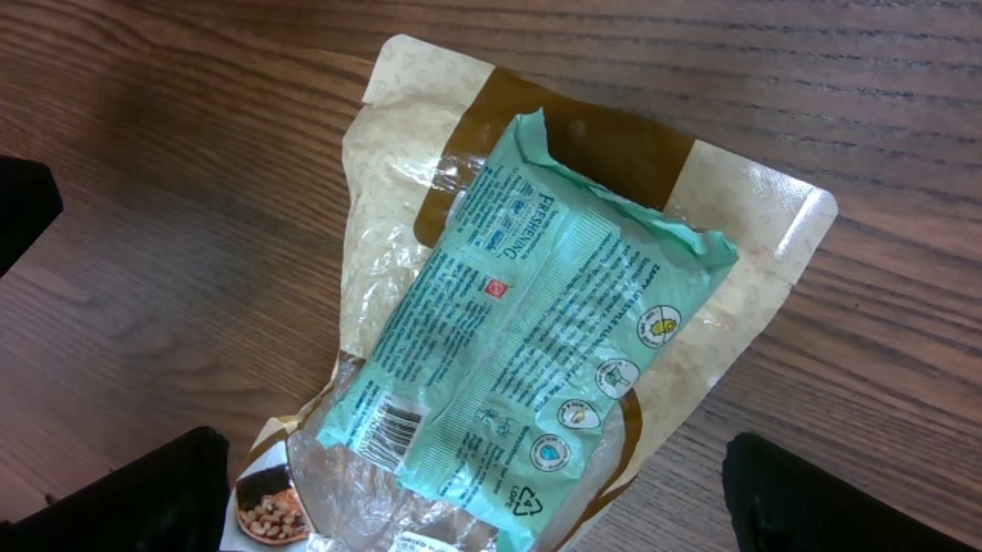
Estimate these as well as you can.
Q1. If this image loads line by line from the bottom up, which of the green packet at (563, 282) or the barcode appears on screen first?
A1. the barcode

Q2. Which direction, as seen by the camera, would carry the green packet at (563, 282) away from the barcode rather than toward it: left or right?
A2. right

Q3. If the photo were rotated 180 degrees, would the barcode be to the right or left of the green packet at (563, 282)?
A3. right

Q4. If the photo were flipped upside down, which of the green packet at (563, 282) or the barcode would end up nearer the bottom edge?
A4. the green packet

